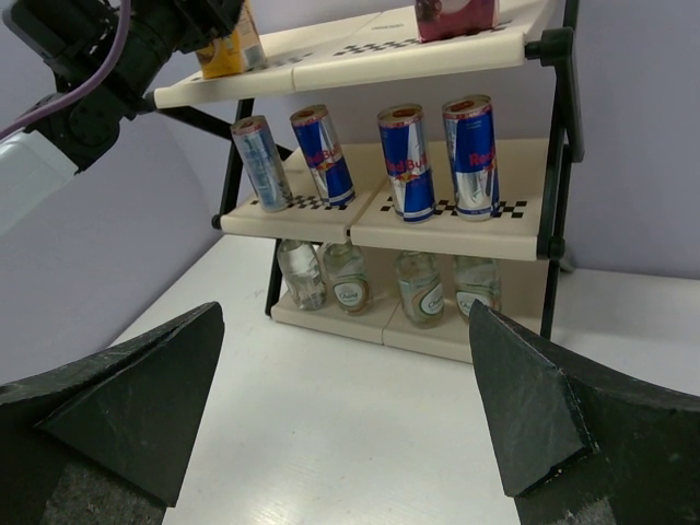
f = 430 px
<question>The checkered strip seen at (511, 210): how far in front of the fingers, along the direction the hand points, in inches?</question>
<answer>Approx. 11.4 inches</answer>
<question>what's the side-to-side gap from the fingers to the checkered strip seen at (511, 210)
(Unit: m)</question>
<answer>Right 0.184 metres</answer>
